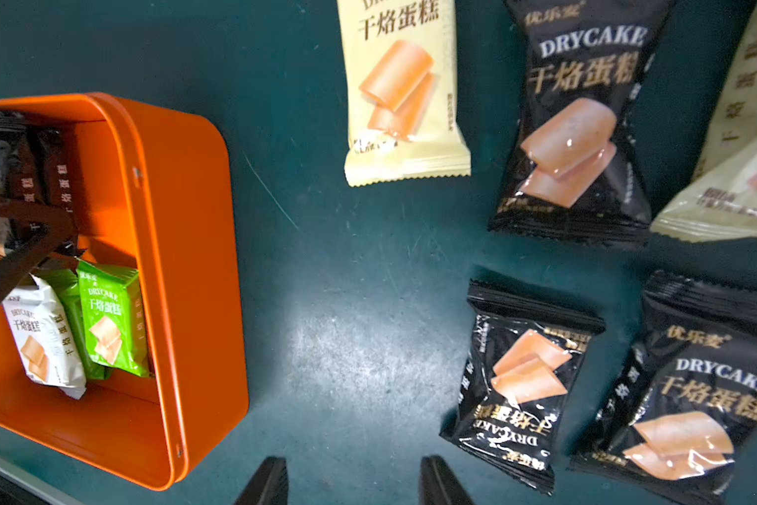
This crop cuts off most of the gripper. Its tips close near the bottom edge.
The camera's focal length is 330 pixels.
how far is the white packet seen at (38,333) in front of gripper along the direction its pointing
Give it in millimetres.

129 millimetres or so.

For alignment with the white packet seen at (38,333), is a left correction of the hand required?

Yes

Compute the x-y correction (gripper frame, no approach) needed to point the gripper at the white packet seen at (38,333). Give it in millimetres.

Move 213 millimetres left and 38 millimetres down.

